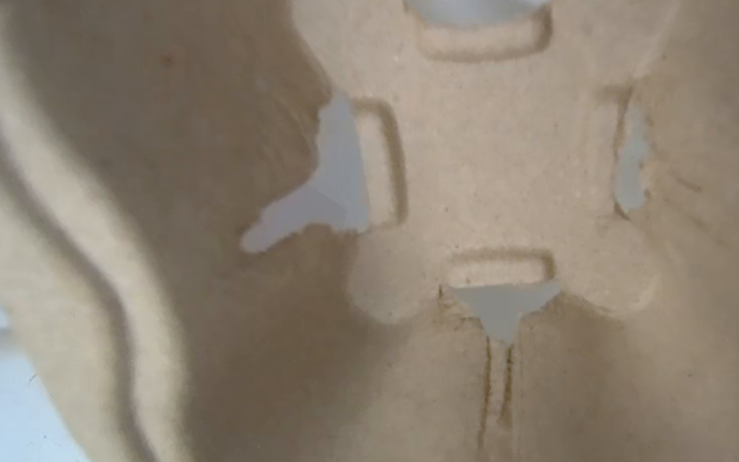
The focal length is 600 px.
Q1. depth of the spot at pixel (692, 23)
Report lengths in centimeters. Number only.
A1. 6.9

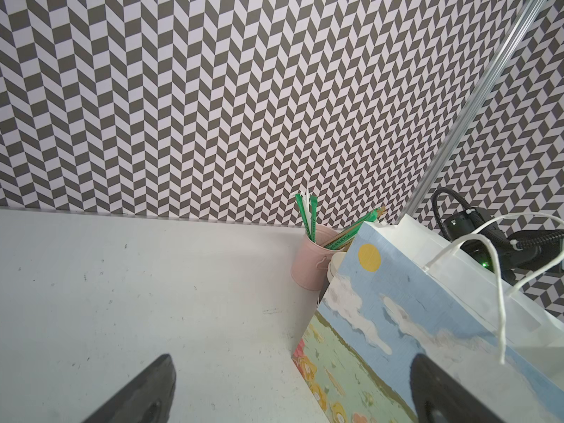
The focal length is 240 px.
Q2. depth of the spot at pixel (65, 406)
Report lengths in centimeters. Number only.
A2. 26.6

